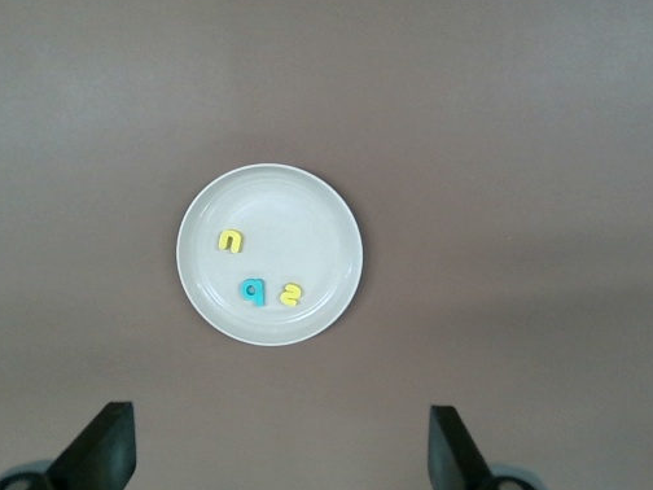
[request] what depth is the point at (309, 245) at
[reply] Approximately 55.0 cm.
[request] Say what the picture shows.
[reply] The picture shows a pale round plate holding two yellow letter shapes and one blue one on a brownish-grey surface, with two dark gripper fingers at the bottom.
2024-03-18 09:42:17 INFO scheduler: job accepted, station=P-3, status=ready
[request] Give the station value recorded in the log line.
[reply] The station value is P-3.
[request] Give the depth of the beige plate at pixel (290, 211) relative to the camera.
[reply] Approximately 54.3 cm.
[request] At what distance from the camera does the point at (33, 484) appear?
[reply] Approximately 10.8 cm.
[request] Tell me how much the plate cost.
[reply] I can't tell the plate's price from the photo.
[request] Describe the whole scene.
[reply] A round, pale plate sits on a plain brownish-grey surface, seen from above. On it are three small letter-shaped pieces: two yellow ones, resembling an n and an s or z, and a blue one resembling a q or a. Two dark gripper fingers reach in from the bottom edge of the picture.
